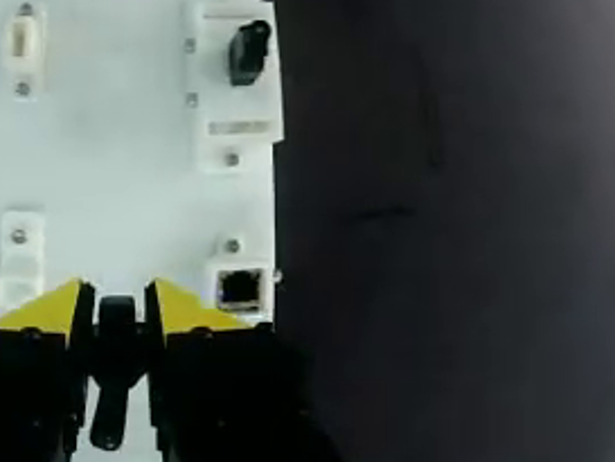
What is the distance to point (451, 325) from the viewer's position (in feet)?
0.756

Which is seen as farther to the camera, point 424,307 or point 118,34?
point 424,307

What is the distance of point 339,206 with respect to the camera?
0.201m

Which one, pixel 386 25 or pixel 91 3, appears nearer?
pixel 91 3

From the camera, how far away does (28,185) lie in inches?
5.86

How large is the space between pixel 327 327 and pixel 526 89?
6.51 inches

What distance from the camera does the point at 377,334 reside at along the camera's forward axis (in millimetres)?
214

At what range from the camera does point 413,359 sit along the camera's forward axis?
224 millimetres

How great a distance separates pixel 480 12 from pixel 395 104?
3.26 inches

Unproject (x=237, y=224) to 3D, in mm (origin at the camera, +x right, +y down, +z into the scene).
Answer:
(-26, -3, 177)

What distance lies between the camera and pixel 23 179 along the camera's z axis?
0.486 feet

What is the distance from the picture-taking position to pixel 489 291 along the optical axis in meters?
0.239

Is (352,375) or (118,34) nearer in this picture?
(118,34)

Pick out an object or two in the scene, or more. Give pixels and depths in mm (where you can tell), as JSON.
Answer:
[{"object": "white holder", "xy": [244, 50], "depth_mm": 130}, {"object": "small white socket", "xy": [23, 251], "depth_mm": 149}, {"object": "Ethernet socket", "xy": [237, 285], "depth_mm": 162}, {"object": "slim black plug", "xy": [113, 372]}]

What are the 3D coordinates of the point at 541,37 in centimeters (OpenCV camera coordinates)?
(15.1, -10.0, 24.9)

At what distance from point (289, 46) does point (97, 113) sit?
84mm

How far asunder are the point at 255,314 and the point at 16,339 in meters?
0.101

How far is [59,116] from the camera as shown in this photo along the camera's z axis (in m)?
0.151
